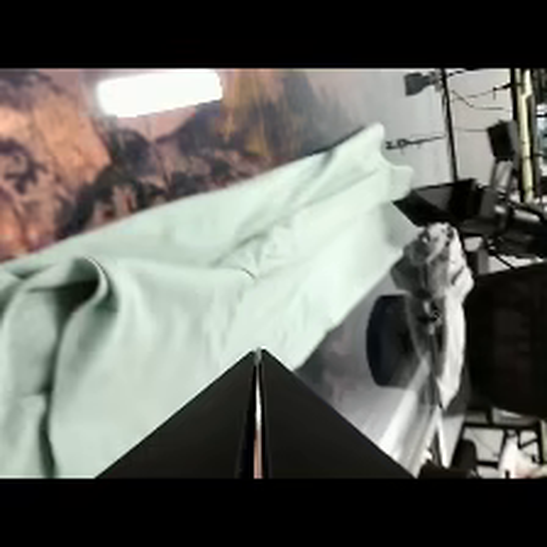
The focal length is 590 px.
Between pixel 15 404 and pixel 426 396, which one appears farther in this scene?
pixel 426 396

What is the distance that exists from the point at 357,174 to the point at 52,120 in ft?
1.500

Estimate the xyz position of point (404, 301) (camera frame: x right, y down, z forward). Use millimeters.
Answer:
(227, 28, 891)

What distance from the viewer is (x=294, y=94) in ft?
1.934

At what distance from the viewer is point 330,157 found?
65.0 cm

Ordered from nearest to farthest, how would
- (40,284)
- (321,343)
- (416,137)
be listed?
(40,284), (321,343), (416,137)

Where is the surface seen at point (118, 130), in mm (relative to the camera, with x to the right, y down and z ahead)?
(-87, -98, 376)

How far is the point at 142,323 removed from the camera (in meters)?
0.367

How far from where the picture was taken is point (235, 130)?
1.627 ft

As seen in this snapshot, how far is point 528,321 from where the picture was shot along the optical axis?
1.713 m

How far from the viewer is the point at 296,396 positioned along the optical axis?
137 millimetres

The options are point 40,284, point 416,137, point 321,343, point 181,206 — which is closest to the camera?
point 40,284

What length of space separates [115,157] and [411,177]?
61.8 cm

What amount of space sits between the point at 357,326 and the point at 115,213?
1.374 feet

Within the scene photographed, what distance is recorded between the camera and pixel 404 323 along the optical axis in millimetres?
888

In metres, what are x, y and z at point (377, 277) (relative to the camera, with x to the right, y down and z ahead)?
(0.163, -0.008, 0.779)

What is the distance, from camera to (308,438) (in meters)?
0.120

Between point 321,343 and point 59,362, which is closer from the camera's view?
point 59,362

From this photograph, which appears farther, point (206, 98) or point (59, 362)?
point (206, 98)

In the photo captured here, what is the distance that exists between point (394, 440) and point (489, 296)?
108.6 centimetres

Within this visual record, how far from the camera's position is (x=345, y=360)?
0.678 meters

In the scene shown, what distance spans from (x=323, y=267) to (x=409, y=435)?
1.244 ft

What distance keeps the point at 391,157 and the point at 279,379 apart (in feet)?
2.482
